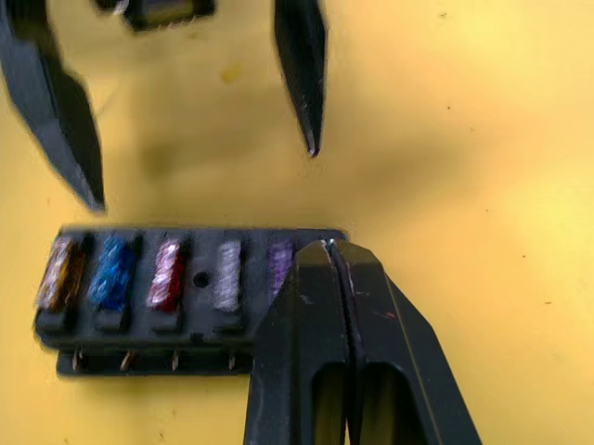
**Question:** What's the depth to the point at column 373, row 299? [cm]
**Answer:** 6.9 cm or so.

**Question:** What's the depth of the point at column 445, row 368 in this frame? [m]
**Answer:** Depth: 0.060 m.

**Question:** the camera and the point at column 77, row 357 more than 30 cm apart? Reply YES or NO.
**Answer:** NO.

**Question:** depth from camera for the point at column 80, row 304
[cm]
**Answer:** 10.7 cm from the camera.

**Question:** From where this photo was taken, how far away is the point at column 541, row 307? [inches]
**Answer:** That's 5.1 in.

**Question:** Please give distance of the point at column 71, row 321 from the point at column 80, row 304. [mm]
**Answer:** Around 5 mm.

